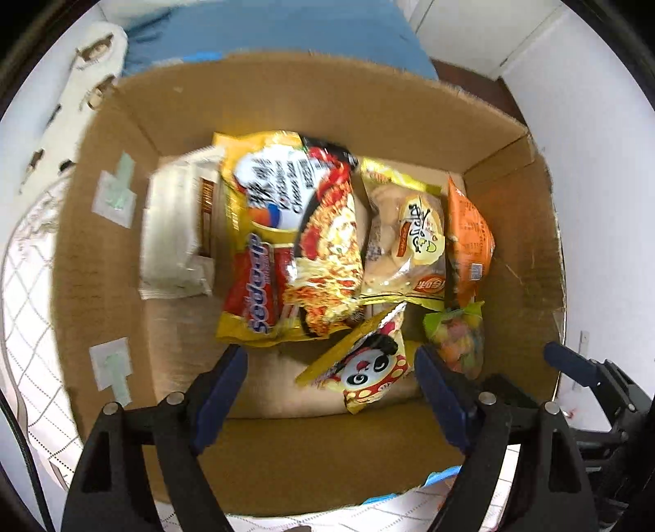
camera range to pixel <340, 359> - 14.2 centimeters
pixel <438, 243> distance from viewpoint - 17.3 centimeters
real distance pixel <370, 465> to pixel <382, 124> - 24.1 centimeters
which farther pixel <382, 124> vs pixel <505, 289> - pixel <505, 289>
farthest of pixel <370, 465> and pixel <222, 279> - pixel <222, 279>
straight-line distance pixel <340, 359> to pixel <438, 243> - 10.9 centimeters
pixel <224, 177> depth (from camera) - 16.1 centimeters
